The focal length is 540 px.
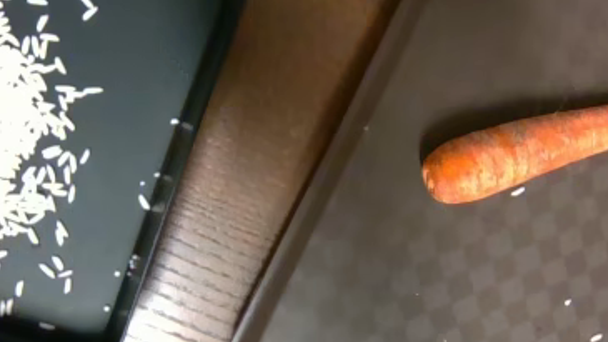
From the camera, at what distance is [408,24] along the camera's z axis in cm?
23.4

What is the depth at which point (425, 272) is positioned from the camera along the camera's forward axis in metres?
0.24

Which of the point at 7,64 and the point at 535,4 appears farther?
the point at 535,4

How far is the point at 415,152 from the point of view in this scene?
0.785 ft

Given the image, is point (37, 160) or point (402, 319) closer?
point (37, 160)

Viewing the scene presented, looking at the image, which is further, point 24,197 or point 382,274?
point 382,274

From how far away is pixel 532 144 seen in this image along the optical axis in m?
0.22

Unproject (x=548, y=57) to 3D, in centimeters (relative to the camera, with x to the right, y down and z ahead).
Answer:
(11.3, -5.2, 24.3)

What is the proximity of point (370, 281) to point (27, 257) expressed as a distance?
14.0 centimetres

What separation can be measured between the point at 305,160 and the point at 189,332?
90mm

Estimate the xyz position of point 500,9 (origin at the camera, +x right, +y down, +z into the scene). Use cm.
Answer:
(8.8, -7.2, 23.8)

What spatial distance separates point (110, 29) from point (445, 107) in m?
0.14

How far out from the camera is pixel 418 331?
0.25 metres

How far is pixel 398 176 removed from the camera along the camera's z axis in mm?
239

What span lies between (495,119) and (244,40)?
0.379 ft

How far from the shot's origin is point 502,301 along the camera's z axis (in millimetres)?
251

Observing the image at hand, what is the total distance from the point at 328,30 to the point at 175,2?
0.06 meters

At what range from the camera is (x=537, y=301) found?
254 millimetres

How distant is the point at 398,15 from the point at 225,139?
0.294 feet

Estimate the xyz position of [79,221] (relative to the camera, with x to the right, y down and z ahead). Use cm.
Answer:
(-8.8, 2.0, 22.5)

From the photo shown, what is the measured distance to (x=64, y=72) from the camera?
22.0cm
